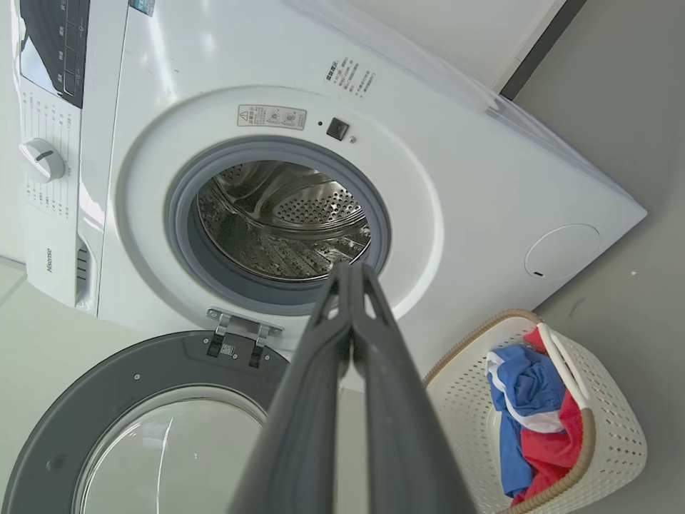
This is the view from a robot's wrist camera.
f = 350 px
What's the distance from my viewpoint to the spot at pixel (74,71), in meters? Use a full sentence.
Seen from the camera, the spot at pixel (74,71) lies at a depth of 0.379 m.
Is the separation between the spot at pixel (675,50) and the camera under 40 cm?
No
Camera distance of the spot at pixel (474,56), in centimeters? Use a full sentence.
The camera sees the spot at pixel (474,56) at a depth of 88.7 cm.
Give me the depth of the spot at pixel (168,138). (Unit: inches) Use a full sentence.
In this image, the depth of the spot at pixel (168,138) is roughly 17.1 in.
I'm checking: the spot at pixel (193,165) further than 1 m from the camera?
No
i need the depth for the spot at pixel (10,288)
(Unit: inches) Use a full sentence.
Seen from the camera, the spot at pixel (10,288) lies at a depth of 41.8 in.
